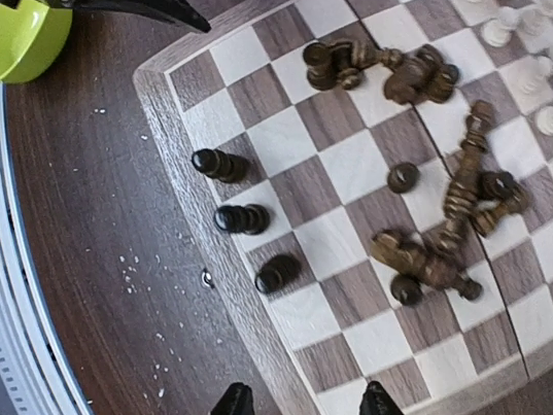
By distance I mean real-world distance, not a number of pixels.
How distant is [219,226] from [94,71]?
0.206 meters

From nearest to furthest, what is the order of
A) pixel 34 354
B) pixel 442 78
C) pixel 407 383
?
pixel 442 78 < pixel 407 383 < pixel 34 354

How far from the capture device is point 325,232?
18.2 cm

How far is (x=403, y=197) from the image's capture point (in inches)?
6.82

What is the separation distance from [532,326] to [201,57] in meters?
0.255

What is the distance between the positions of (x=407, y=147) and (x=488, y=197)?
5.0 cm

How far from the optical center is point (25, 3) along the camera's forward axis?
24.5 cm

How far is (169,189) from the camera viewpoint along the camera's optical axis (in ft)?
0.754

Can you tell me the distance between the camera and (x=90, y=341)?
24.4 cm

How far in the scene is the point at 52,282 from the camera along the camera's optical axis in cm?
25.5

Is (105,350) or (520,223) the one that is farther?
(105,350)

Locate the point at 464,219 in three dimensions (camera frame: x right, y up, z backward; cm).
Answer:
(9.2, -0.6, -15.5)

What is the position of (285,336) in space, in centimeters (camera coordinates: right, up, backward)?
(0.5, -7.1, -18.5)

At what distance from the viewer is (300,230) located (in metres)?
0.185

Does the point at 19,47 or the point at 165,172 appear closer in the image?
the point at 165,172

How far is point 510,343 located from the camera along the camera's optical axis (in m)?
0.156

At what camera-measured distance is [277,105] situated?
18.9 cm

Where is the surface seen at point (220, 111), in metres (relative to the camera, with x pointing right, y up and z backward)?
(-0.033, 0.055, -0.197)

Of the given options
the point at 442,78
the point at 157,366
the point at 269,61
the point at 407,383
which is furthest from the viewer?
the point at 157,366

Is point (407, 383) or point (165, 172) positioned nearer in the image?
point (407, 383)

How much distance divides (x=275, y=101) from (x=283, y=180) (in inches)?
1.78

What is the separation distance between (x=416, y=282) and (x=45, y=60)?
322 mm

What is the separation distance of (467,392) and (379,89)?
0.180m
